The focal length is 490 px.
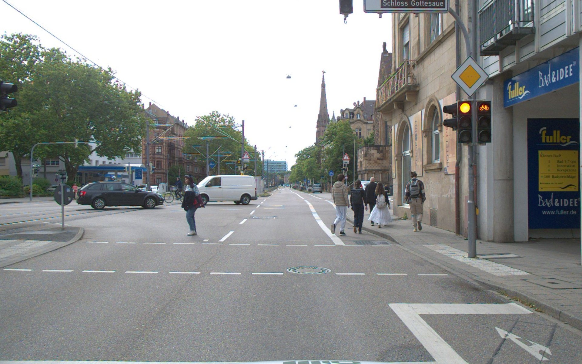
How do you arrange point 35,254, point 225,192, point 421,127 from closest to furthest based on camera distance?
1. point 35,254
2. point 421,127
3. point 225,192

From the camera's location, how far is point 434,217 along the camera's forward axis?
16134 millimetres

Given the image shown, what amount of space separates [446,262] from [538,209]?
430 centimetres

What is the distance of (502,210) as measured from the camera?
12142 millimetres

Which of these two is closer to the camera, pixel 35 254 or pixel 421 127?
pixel 35 254

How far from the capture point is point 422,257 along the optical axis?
9924mm

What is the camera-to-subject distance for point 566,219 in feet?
40.5

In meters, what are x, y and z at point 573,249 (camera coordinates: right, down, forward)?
(6.03, 1.45, 10.64)

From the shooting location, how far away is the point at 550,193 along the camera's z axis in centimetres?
1236

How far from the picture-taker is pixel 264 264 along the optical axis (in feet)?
29.7

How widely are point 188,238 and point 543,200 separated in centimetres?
922

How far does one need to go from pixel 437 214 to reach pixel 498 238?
372cm

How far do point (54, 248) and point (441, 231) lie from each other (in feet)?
32.9

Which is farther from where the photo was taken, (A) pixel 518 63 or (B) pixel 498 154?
(B) pixel 498 154

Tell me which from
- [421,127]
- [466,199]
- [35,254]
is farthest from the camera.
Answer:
[421,127]

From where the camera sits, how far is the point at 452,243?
12.1 meters

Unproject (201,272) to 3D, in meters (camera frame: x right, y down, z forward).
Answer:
(-1.56, 1.47, 8.09)

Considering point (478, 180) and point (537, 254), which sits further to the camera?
point (478, 180)

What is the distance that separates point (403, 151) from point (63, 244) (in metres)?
14.2

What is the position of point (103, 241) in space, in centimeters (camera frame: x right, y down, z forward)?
(-479, 148, 1216)

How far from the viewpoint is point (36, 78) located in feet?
226

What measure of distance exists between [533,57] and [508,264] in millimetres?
4780

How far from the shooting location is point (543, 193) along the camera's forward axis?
12.4m
